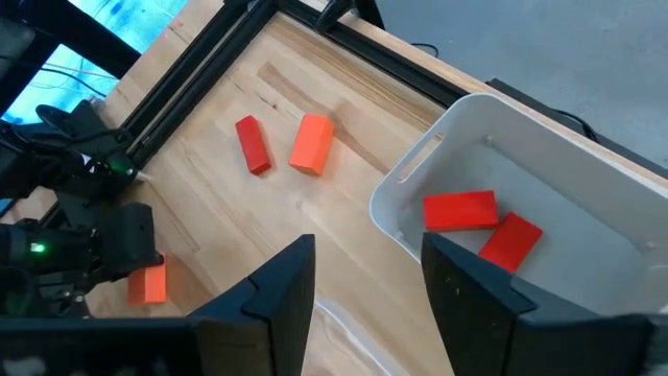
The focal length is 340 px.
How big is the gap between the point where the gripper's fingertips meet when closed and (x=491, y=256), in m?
0.22

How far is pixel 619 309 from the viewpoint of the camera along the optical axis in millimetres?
263

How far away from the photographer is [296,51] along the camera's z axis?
45.5 cm

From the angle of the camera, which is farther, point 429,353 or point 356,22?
point 356,22

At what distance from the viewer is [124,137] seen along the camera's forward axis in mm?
490

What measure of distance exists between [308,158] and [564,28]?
1308mm

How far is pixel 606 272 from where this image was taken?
0.891 feet

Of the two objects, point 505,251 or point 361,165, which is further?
point 361,165

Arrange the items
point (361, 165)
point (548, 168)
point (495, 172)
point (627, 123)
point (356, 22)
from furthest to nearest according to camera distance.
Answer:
point (627, 123), point (356, 22), point (361, 165), point (495, 172), point (548, 168)

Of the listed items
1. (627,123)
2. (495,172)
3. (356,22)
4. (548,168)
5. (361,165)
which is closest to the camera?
(548,168)

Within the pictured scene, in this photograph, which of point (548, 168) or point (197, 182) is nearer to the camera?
point (548, 168)

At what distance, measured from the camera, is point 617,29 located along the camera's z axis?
1141mm

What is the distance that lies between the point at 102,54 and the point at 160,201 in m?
0.49

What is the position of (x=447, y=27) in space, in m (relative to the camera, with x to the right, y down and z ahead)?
(0.442, -0.666, 1.391)

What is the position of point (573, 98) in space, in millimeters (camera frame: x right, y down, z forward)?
(780, -302, 1123)

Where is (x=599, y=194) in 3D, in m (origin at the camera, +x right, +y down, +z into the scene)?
(0.199, 0.004, 0.257)

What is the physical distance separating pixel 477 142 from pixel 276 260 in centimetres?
29.2

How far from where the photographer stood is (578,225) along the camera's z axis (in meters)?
0.29

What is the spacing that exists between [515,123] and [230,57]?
39.3 cm

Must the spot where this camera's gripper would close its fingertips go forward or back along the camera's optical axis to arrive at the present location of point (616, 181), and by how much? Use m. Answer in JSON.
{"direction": "forward", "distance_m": 0.121}

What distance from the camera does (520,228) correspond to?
0.941 ft

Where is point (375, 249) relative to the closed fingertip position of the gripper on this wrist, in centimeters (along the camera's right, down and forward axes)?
(2.5, 4.2, 23.4)

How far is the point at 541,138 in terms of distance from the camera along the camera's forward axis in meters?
0.26

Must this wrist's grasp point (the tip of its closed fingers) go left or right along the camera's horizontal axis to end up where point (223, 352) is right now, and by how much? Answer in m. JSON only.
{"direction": "left", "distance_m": 0.025}

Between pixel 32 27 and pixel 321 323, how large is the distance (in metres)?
0.74

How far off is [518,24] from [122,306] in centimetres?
149.6

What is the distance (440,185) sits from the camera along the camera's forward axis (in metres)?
0.34
